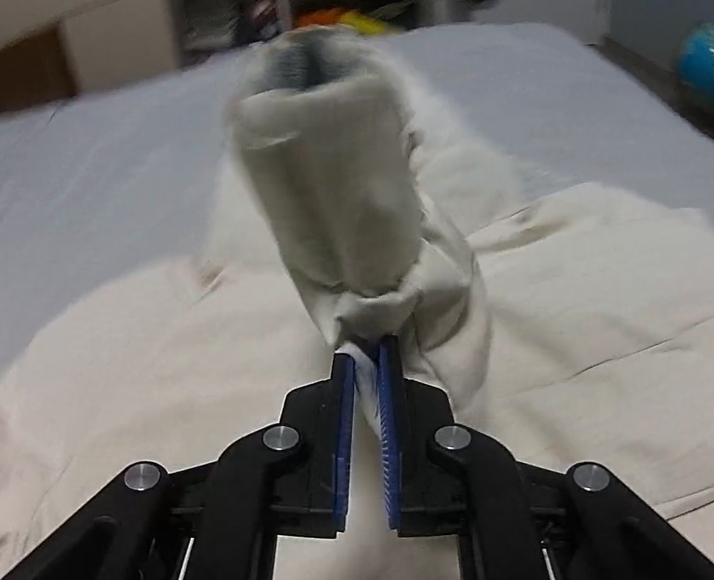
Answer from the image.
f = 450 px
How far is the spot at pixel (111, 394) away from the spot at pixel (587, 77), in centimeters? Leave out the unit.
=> 74.9
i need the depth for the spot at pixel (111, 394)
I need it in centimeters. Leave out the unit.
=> 25.3
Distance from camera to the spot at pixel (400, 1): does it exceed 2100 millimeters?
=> No
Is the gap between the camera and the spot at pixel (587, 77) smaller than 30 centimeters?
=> No
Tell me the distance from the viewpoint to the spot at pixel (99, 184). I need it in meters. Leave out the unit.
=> 0.513
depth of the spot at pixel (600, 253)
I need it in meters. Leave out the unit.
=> 0.268
